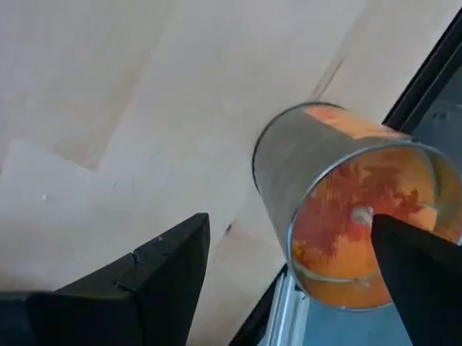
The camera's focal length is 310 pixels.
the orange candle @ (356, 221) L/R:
right
